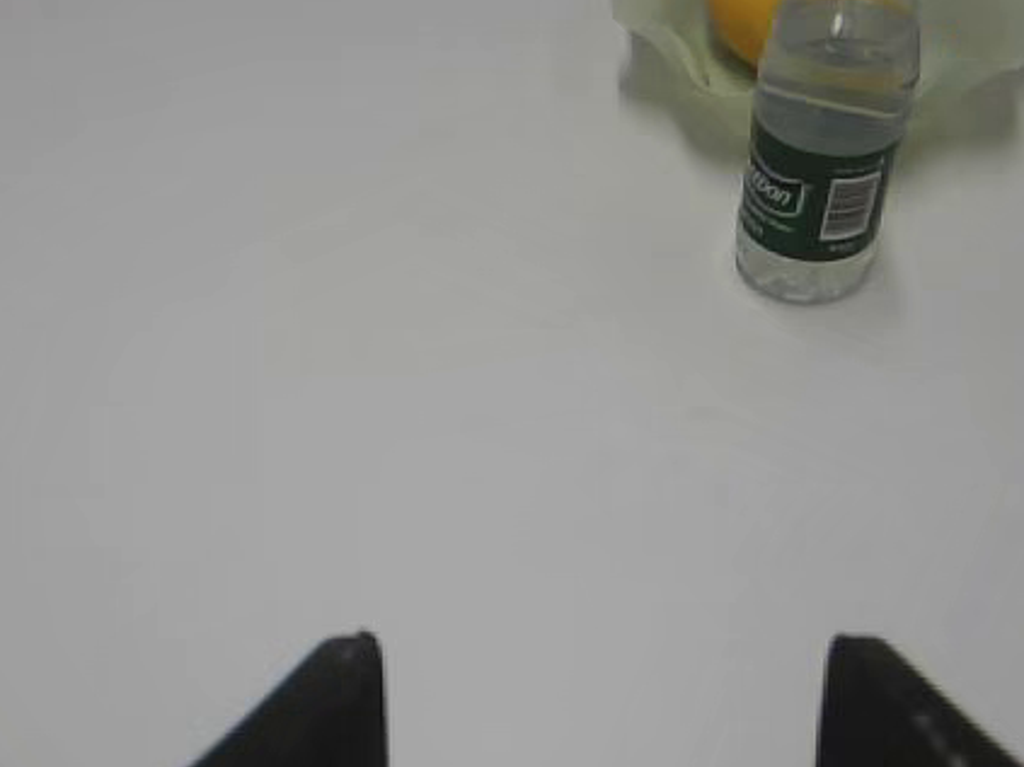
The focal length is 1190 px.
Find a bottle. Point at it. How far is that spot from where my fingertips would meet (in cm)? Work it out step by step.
Where the fingertips would meet: pixel (600, 756), depth ≈ 12.0 cm
Bottle: pixel (841, 59), depth ≈ 42.0 cm
Ahead = object depth - fingertip depth = 42.0 - 12.0 = 30.0 cm
Right of the fingertips ≈ 9.1 cm
Down from the fingertips ≈ -15.7 cm
Distance = √(ahead² + right² + down²) = √(30.0² + 9.1² + (-15.7)²) = 35.1 cm
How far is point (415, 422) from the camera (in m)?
0.45
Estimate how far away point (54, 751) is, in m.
0.36
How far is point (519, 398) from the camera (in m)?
0.46
